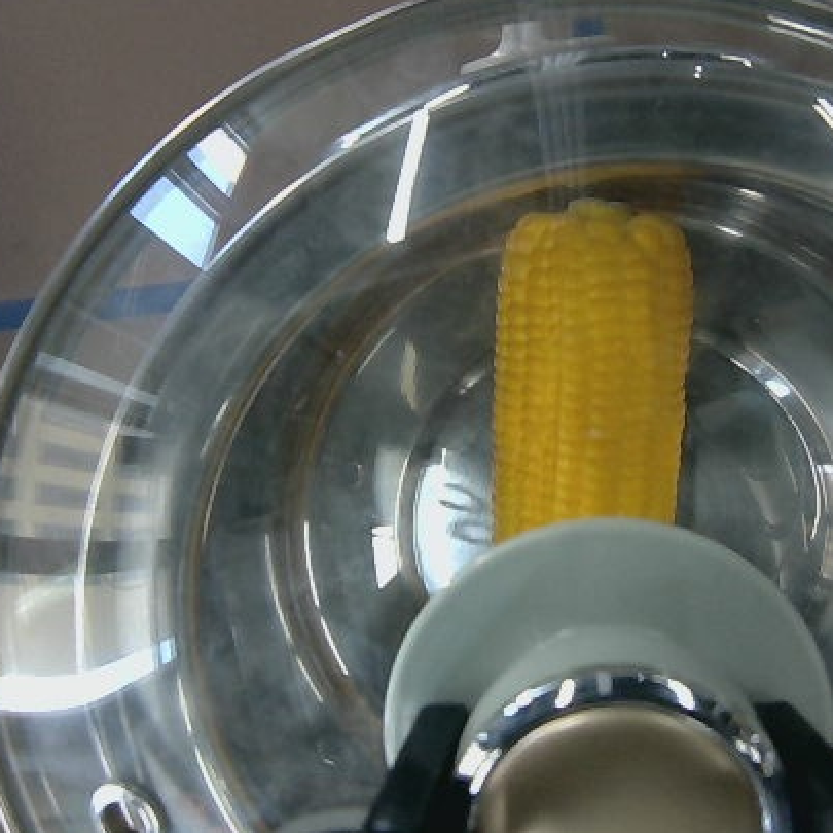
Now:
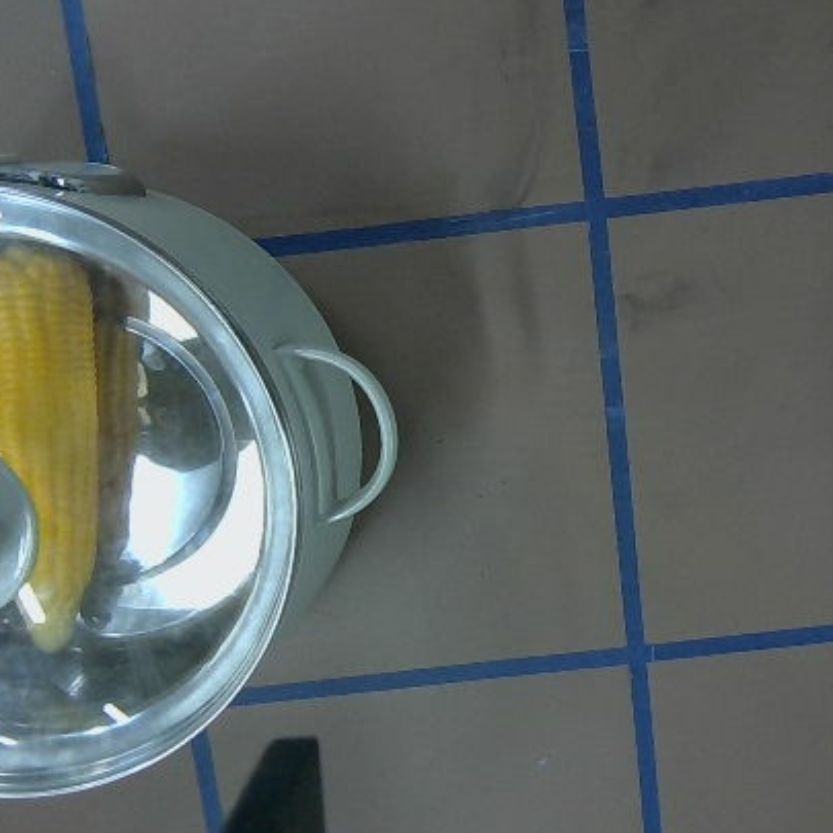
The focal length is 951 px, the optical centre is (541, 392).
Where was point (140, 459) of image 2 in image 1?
hidden
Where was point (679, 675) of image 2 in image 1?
out of view
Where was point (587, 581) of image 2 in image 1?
out of view
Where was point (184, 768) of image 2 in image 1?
out of view
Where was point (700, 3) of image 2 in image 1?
out of view
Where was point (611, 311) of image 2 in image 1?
out of view
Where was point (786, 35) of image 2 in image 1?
out of view
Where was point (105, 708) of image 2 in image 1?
out of view
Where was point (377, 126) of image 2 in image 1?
out of view
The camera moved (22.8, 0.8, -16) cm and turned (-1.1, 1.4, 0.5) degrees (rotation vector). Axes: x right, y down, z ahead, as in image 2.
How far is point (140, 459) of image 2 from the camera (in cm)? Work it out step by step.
In image 1: hidden, so can't triangulate
Depth by eye ≈ 44.4 cm
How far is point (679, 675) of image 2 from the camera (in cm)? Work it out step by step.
In image 1: out of view, so can't triangulate
Depth by eye ≈ 51.6 cm
